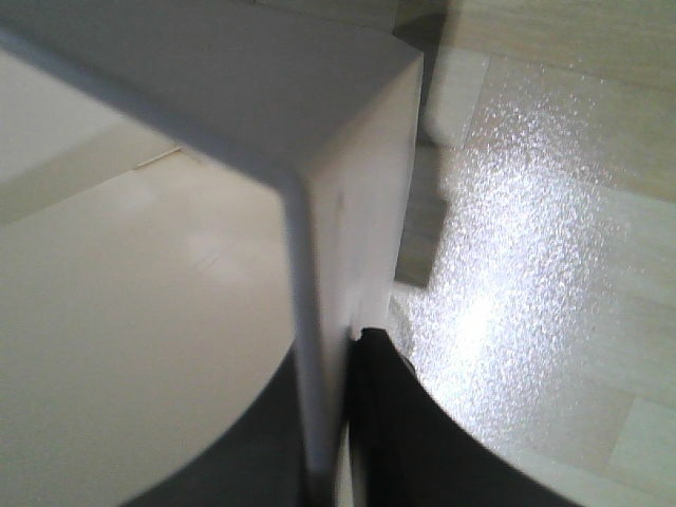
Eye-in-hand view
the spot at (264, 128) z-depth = 0.063 meters
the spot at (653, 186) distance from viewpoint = 0.656 meters
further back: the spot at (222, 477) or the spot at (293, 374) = The spot at (293, 374)
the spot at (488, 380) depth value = 0.742 meters
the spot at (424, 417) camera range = 0.079 meters
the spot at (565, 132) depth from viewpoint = 0.675 meters
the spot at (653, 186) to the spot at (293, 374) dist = 0.692 meters
